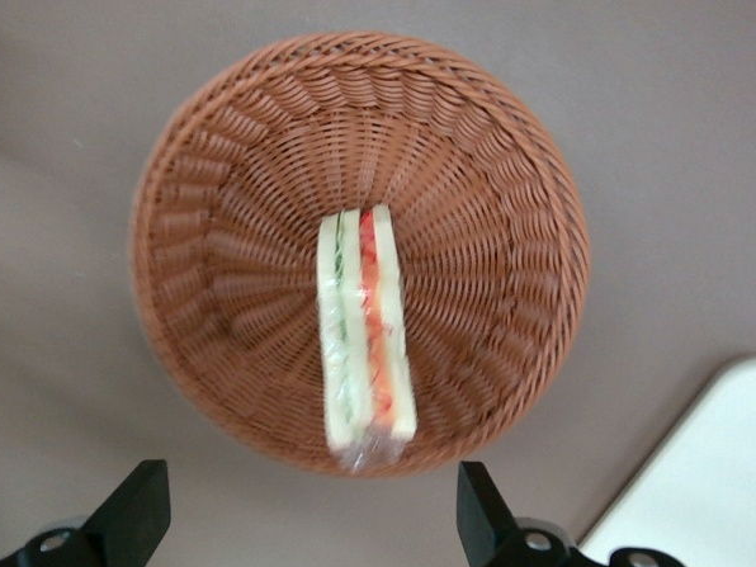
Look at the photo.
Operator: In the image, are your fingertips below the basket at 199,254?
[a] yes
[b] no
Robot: [a] yes
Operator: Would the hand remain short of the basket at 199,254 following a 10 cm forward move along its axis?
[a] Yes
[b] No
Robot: [a] Yes
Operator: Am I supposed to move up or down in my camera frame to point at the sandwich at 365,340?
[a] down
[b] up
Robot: [b] up
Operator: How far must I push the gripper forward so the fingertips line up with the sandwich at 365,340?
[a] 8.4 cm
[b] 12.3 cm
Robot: [b] 12.3 cm
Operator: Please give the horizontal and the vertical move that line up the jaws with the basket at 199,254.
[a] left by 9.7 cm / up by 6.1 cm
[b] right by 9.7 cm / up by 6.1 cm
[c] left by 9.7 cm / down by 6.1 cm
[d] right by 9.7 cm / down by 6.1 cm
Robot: [a] left by 9.7 cm / up by 6.1 cm
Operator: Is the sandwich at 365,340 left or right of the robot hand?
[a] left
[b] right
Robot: [b] right
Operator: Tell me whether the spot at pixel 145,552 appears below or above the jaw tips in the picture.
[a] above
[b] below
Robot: [b] below
